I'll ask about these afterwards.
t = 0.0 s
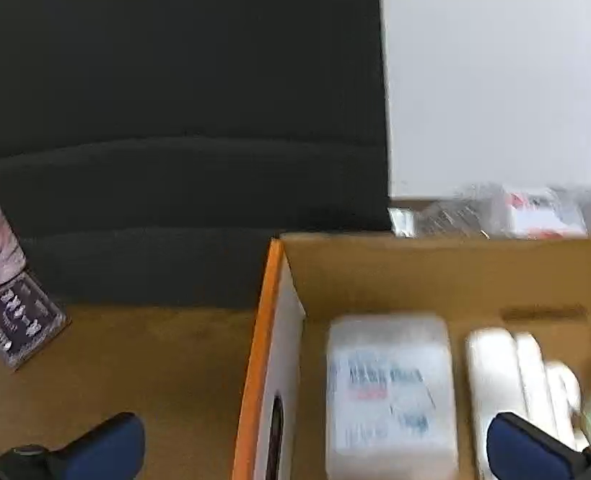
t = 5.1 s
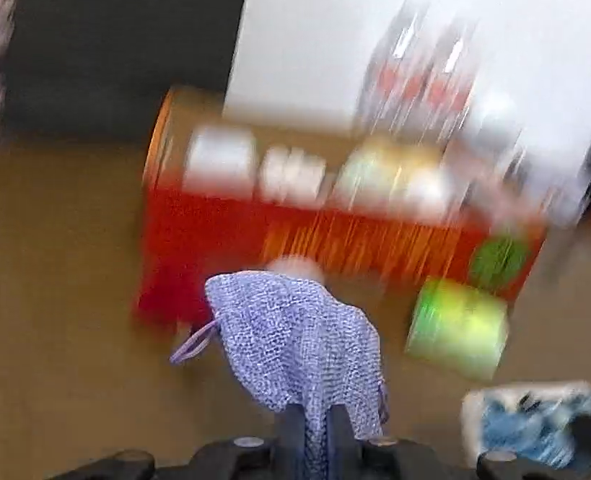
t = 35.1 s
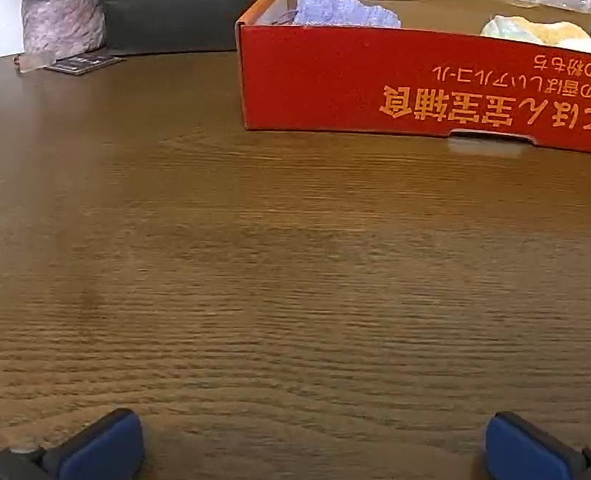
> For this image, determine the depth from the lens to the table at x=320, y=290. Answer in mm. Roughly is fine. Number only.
211
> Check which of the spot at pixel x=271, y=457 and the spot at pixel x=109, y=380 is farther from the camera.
spot at pixel x=109, y=380
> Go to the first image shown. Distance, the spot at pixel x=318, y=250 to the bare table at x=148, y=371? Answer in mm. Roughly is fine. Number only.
136
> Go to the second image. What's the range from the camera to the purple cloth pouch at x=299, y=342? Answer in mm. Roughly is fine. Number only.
146
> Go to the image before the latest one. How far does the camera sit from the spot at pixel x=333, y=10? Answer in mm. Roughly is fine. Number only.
648
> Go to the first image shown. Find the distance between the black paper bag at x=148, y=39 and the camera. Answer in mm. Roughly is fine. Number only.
239
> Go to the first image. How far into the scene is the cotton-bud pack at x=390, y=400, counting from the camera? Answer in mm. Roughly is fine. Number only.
245
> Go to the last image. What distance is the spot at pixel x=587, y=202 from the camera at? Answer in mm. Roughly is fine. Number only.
271
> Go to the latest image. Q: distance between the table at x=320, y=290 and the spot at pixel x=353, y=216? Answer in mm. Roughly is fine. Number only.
59
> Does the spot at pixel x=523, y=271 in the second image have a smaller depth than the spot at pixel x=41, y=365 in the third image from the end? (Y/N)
N
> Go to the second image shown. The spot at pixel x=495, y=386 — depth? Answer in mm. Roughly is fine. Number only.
334
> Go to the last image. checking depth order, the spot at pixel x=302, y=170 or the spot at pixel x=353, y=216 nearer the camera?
spot at pixel x=353, y=216
